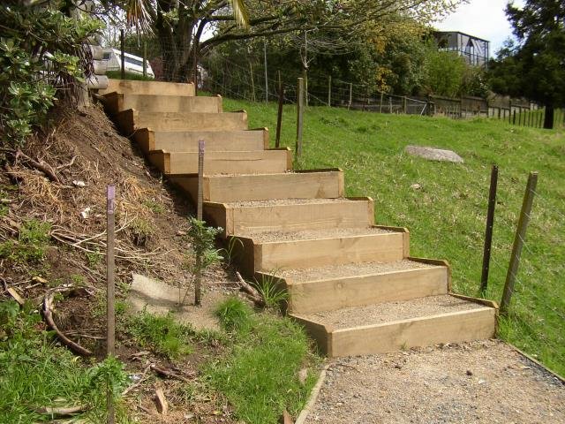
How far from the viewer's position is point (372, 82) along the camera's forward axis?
25.1 meters

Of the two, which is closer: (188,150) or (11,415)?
(11,415)

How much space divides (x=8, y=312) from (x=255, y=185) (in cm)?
323

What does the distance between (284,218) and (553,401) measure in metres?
2.81

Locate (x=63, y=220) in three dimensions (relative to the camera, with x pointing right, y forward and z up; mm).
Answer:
(-1680, 4848, -64)

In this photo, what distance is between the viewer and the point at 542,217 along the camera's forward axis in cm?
980

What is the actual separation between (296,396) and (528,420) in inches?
60.0

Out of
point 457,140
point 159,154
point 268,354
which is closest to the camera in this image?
point 268,354

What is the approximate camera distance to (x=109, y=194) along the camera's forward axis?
10.6 ft

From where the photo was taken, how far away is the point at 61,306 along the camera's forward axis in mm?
4043

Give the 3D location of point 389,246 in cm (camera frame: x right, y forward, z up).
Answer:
(104, 611, -34)

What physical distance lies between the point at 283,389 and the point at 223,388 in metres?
0.42

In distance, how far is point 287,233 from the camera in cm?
604

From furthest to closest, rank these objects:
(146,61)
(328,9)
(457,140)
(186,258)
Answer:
(457,140) > (146,61) > (328,9) > (186,258)

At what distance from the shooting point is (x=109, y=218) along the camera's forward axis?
3242 mm

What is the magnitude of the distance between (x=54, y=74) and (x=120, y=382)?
3.70 m

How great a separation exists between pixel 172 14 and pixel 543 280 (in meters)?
5.49

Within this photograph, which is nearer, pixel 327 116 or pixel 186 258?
pixel 186 258

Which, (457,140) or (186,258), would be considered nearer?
(186,258)

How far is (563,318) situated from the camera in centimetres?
624

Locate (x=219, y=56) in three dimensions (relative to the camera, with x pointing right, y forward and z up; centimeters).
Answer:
(-177, 1780, 438)

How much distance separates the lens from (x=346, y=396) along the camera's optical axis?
413 cm

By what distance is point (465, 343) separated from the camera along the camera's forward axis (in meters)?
5.25
